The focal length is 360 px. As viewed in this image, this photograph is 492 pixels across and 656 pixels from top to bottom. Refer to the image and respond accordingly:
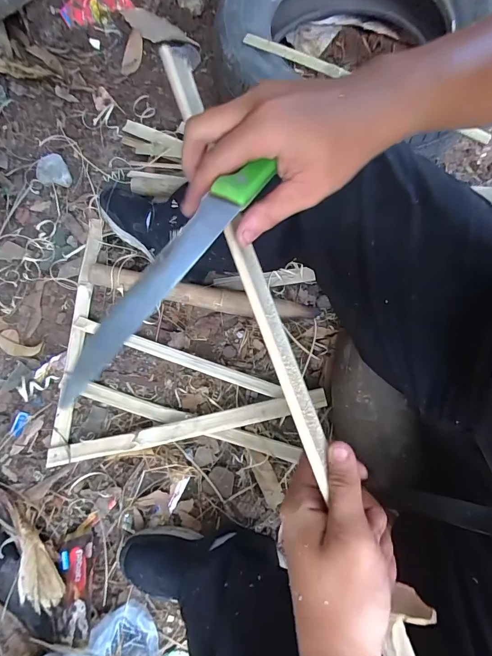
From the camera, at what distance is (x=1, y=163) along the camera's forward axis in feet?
2.64

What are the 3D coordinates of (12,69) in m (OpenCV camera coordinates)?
(-0.606, -0.672, 0.867)

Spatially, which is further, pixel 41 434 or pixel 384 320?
pixel 41 434

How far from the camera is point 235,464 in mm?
662

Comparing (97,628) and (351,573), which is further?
(97,628)

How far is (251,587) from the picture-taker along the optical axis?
46.7 centimetres

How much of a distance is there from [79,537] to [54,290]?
46.6cm

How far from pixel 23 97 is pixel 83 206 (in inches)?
15.87

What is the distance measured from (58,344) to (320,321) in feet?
1.75

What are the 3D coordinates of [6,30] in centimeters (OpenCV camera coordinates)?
(-65.1, -80.9, 89.9)

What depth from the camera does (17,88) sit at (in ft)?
2.87

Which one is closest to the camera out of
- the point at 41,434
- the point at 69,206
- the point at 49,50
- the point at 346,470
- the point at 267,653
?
the point at 346,470

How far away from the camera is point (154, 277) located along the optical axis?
175 mm

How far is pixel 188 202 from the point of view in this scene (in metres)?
0.23

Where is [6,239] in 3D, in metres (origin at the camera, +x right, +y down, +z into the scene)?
(-0.513, -0.191, 0.737)

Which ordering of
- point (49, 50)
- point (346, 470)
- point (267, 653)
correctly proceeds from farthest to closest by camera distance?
point (49, 50), point (267, 653), point (346, 470)

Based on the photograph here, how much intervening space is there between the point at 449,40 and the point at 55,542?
0.82 m

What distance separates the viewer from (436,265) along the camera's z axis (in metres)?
0.41

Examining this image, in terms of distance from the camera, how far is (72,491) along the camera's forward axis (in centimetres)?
64.8

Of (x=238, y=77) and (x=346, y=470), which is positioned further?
(x=238, y=77)

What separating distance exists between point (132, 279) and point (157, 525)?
45.5 centimetres

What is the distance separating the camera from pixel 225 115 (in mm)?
209

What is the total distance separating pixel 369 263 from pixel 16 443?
2.225ft
